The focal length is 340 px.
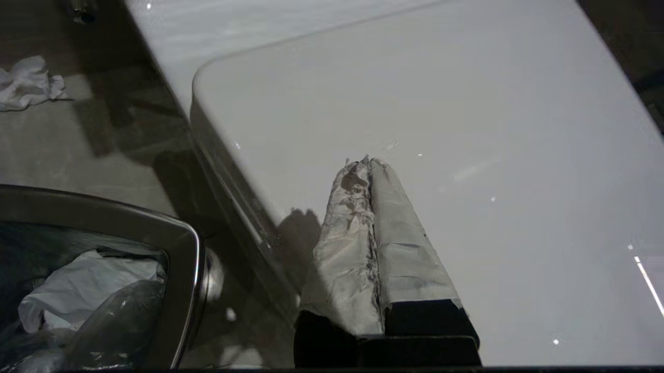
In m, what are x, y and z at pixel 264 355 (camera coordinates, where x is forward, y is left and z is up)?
(0.604, 0.118, -0.295)

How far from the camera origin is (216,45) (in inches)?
9.80

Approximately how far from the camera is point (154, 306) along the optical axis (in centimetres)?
32.5

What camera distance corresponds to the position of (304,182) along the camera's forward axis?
21.9 centimetres

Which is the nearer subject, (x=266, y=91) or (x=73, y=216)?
(x=266, y=91)

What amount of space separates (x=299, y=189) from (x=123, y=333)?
0.24 meters

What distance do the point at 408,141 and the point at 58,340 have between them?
0.36 metres

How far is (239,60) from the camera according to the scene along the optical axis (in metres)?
0.23

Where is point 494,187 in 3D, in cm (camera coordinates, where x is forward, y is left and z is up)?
(26.3, -13.0, 0.4)

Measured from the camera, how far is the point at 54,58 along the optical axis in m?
0.65

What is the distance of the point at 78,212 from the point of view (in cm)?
32.1

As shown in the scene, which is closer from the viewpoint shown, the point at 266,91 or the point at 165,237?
the point at 266,91

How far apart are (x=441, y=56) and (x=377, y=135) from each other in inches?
4.32

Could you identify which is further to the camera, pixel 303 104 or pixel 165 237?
pixel 165 237

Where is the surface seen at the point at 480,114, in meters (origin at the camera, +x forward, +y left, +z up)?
(0.283, -0.128, 0.066)

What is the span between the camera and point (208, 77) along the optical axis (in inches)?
8.79

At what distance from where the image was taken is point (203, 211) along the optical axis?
63.7 centimetres

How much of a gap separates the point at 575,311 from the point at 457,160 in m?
0.14

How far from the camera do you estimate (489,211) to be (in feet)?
0.83

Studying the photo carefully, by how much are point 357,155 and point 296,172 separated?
0.152ft

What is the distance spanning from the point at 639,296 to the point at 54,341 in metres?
0.52
